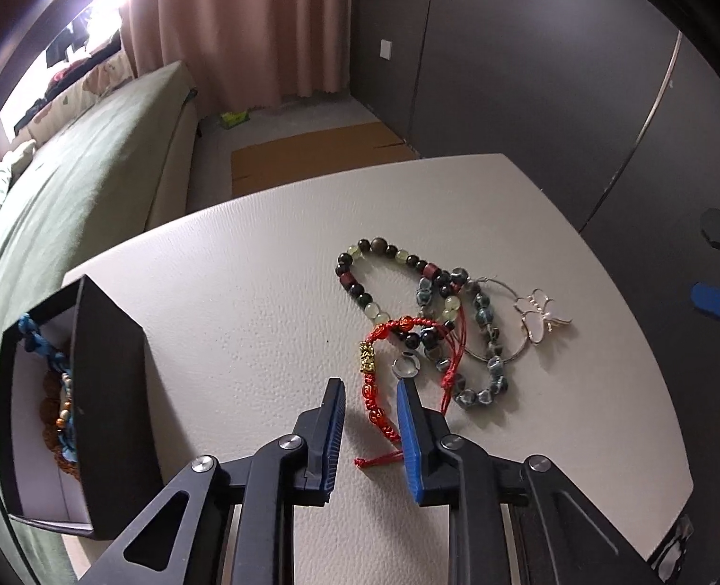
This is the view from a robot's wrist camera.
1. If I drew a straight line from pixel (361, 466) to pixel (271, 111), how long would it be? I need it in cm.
160.5
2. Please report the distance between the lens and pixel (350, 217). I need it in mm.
186
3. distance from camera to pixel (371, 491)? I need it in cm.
10.2
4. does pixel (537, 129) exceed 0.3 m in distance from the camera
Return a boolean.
True
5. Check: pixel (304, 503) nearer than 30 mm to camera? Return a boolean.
False
